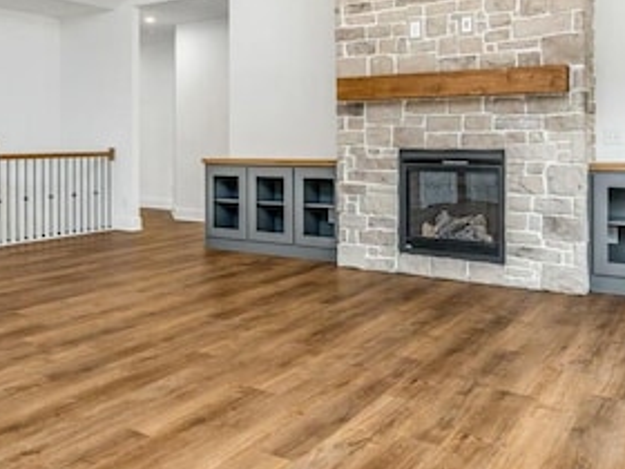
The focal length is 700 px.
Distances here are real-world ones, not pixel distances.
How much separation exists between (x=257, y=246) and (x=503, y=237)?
7.90 feet

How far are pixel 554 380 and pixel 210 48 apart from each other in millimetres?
7137

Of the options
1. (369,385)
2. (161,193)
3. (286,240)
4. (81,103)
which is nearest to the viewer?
(369,385)

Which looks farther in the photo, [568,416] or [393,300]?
[393,300]

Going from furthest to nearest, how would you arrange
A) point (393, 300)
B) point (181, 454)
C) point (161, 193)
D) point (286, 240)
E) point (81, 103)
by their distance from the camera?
point (161, 193), point (81, 103), point (286, 240), point (393, 300), point (181, 454)

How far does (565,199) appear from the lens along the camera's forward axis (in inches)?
200

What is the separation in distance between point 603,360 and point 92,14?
6.99 metres

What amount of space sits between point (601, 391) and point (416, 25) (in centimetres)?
327

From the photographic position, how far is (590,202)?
5.16 meters

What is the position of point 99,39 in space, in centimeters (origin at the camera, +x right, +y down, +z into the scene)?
(-263, -241, 825)

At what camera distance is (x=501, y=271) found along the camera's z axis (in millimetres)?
5351

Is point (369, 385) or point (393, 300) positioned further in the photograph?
point (393, 300)

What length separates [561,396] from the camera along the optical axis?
10.4ft

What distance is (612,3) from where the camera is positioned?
17.4 feet

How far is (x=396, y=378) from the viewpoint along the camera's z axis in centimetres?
335

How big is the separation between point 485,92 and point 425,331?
6.48 ft

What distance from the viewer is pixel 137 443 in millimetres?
2620

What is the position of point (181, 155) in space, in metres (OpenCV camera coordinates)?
(-1.85, -1.13, 9.68)

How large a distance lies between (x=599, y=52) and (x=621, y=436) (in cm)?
353

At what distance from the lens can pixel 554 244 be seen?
515 cm

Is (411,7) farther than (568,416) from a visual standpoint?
Yes

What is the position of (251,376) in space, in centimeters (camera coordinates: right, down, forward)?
(-29, 64, 334)

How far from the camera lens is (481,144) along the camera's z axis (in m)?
5.35
